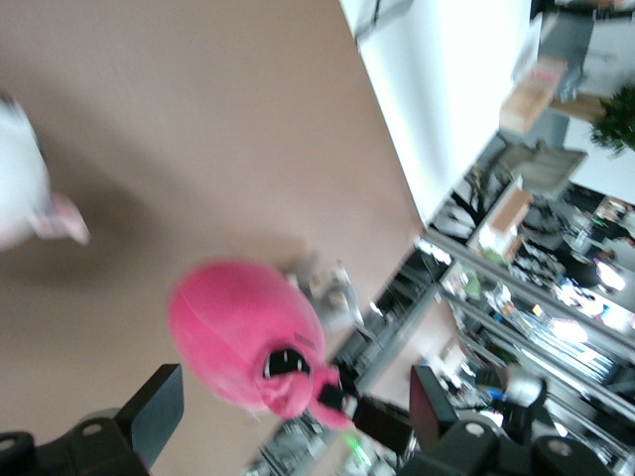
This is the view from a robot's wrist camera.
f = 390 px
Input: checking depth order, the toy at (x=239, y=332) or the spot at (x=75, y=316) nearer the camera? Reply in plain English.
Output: Out of the toy at (x=239, y=332) and the spot at (x=75, y=316), closest to the camera is the toy at (x=239, y=332).
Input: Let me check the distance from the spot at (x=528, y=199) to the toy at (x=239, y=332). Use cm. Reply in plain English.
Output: In the real scene, the spot at (x=528, y=199) and the toy at (x=239, y=332) are separated by 185.6 centimeters, point to point.
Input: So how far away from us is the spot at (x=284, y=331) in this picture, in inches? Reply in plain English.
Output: The camera is separated from the spot at (x=284, y=331) by 14.6 inches.
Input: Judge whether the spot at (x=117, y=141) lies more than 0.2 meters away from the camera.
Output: yes
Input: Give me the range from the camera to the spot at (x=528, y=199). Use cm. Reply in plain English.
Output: Relative to the camera, the spot at (x=528, y=199) sits at a depth of 184.0 centimeters.
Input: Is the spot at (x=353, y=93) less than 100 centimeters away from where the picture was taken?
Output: yes
